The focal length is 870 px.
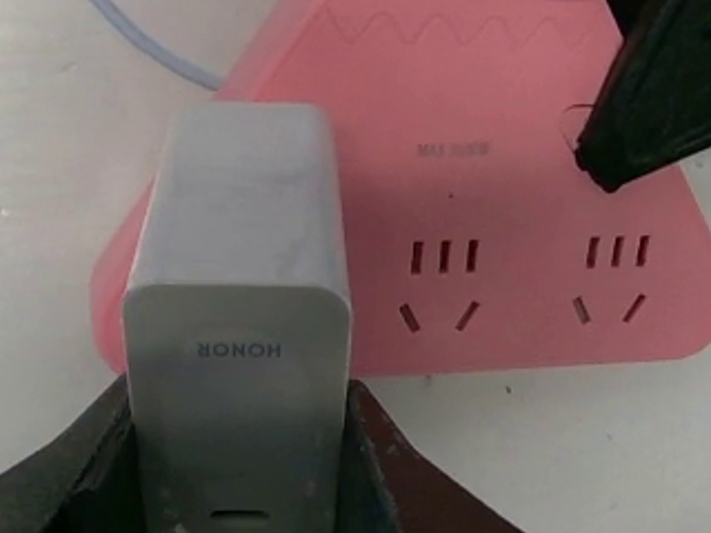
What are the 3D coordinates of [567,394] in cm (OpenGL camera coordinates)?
(6.0, -3.6, -25.1)

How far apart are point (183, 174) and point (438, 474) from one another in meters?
0.060

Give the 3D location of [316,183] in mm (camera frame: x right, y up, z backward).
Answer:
(-6, 13, -132)

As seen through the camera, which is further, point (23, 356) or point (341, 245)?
point (23, 356)

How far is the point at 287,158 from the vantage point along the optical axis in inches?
5.42

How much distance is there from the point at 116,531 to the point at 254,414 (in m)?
0.023

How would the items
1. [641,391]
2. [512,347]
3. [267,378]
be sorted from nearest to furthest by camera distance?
[267,378] → [512,347] → [641,391]

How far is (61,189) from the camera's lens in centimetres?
20.1

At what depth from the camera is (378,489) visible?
0.310 ft

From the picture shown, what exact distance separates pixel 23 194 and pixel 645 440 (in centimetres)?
18.8

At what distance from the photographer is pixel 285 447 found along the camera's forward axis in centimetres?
11.8

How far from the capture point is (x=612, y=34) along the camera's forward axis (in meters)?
0.188

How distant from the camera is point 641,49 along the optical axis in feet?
0.581

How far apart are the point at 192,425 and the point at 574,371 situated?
16.1cm

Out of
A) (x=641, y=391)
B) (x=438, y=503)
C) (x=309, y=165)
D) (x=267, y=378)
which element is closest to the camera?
(x=438, y=503)

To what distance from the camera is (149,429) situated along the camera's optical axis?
0.119 metres

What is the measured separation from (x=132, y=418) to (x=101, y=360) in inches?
3.76

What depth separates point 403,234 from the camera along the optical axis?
0.614 ft

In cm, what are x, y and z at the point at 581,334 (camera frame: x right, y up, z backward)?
(5.1, -1.6, -20.3)

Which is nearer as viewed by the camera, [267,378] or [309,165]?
[267,378]

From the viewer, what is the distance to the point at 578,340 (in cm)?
20.3

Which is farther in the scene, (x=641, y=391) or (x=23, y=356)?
(x=641, y=391)
